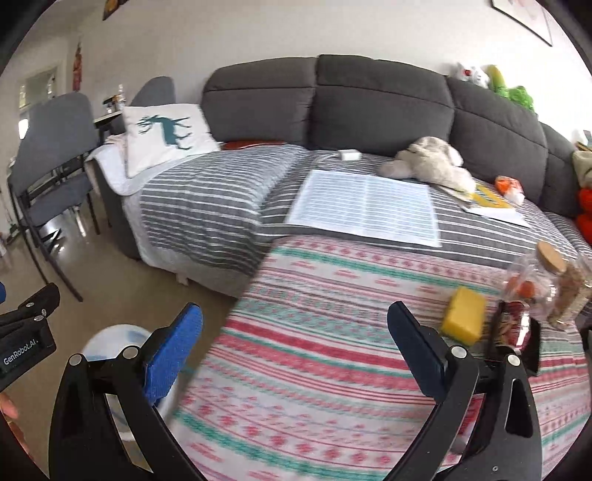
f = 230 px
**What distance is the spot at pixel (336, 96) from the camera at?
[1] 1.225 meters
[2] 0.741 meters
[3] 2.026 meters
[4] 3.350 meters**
2

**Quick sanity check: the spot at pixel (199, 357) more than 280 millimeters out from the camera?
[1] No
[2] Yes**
2

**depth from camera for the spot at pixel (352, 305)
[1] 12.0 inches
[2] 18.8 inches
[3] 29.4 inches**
1

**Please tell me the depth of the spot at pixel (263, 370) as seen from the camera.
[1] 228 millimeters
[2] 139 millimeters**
1

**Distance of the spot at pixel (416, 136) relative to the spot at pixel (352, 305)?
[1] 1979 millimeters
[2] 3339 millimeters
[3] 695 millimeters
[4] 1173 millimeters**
3

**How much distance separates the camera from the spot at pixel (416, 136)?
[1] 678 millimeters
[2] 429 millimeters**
1

